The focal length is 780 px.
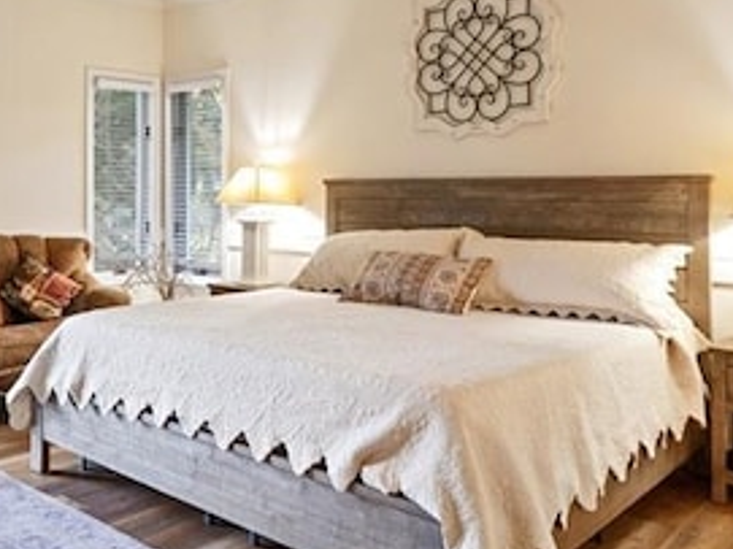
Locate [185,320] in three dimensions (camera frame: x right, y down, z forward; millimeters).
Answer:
(-744, 183, 3119)

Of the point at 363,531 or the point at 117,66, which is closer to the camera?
the point at 363,531

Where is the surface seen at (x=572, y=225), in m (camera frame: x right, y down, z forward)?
(0.97, -0.26, 4.20)

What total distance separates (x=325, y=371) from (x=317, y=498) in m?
0.39

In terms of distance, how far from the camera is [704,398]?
3713mm

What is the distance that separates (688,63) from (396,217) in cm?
166

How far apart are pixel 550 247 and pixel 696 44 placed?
1133mm

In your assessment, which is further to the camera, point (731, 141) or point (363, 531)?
point (731, 141)

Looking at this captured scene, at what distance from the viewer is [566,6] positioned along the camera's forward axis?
418cm

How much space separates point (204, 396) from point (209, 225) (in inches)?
129

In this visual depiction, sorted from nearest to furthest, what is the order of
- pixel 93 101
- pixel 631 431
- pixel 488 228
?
pixel 631 431
pixel 488 228
pixel 93 101

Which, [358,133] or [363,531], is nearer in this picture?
[363,531]

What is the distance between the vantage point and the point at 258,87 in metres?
5.40

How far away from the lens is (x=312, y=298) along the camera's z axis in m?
4.03

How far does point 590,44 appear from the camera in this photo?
4149 millimetres

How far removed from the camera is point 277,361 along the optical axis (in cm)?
261

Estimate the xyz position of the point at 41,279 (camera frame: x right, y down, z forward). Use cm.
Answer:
(-200, 4, 455)

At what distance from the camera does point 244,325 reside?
3.08 meters

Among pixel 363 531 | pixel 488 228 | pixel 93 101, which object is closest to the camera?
pixel 363 531

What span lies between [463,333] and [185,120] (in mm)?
3610

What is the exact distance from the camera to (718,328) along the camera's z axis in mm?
3949

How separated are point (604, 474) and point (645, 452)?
495 millimetres

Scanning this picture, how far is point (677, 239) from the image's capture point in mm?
3948
